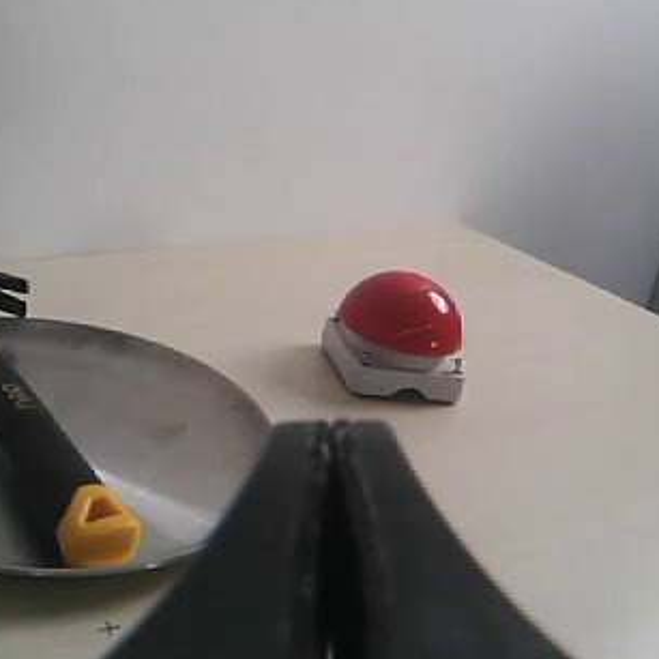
Ranking the objects by how close they appear to the image's bottom edge, closest first, does the red button at column 402, row 312 rank above the hammer at column 97, row 533?
No.

Scanning the photo from left to right, which object comes up first: the red button at column 402, row 312 or the hammer at column 97, row 533?
The hammer.

If a cursor moved straight across the picture from left to right, would it pass the red button at column 402, row 312 before the hammer at column 97, row 533?
No.

In pixel coordinates with the origin at the top-left and y increasing downward, which has the smaller y value: the red button at column 402, row 312 or the hammer at column 97, row 533?
The red button.

If the hammer at column 97, row 533 and the red button at column 402, row 312 were lined up directly in front of the lens without changing how far each is from it, which would be at least partly hidden, the hammer at column 97, row 533 or the red button at column 402, row 312?
The red button.

